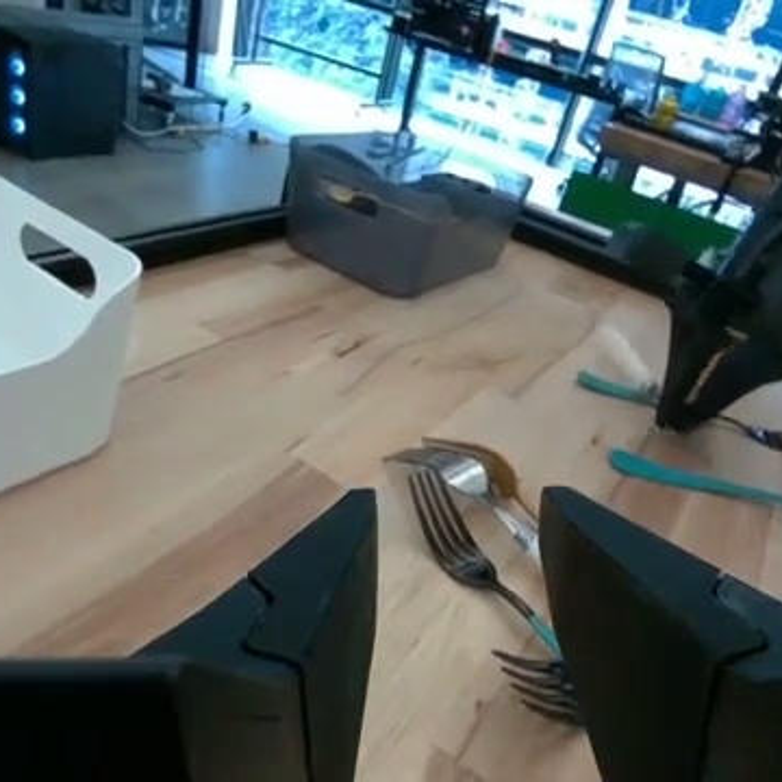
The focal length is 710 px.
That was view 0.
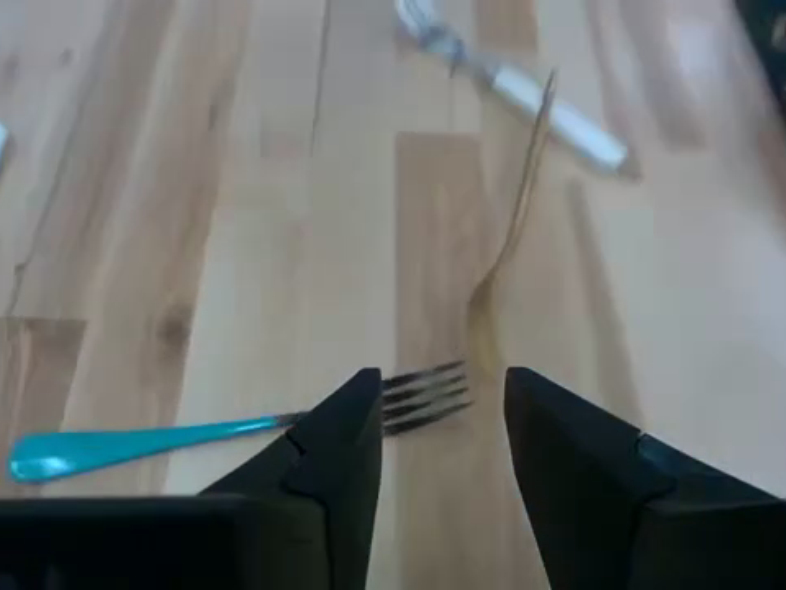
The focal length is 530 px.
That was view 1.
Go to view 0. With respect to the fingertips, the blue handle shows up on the right side of the frame.
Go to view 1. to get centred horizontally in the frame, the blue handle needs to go right.
